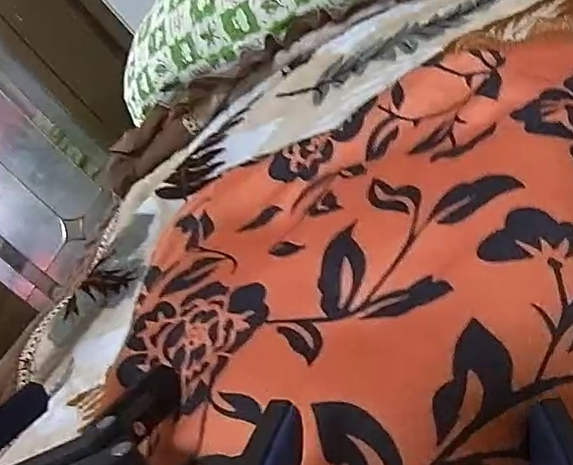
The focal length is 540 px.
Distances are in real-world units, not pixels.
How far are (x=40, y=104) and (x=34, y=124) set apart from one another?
0.148ft

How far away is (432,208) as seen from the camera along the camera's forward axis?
0.18 metres

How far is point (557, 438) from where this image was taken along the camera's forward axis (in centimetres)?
8.7

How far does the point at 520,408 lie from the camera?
0.11m

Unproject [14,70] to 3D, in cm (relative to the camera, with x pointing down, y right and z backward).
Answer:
(-33.0, -57.6, -96.9)

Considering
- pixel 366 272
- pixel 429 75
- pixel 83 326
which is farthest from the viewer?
pixel 83 326

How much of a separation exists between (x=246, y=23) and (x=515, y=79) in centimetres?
39.2

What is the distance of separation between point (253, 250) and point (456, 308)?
12.4 centimetres

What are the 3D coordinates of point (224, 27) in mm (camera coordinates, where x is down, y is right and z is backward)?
(-220, -74, -548)

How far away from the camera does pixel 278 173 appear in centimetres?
28.7

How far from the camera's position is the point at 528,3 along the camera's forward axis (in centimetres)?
35.1

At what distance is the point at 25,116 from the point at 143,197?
23.65 inches

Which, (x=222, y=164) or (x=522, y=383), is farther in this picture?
(x=222, y=164)

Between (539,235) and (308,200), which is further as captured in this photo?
(308,200)

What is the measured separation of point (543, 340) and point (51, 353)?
466 millimetres

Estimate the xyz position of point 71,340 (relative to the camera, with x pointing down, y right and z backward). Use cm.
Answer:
(9.8, -21.2, -48.1)

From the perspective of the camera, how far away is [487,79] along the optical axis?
20.9 cm

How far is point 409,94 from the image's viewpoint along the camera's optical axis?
0.792 ft

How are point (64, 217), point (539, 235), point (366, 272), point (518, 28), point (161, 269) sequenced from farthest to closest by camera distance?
point (64, 217)
point (518, 28)
point (161, 269)
point (366, 272)
point (539, 235)

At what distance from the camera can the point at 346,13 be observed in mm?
469

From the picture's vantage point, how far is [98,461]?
0.15 metres

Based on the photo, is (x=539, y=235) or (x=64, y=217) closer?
(x=539, y=235)

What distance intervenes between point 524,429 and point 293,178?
7.53 inches
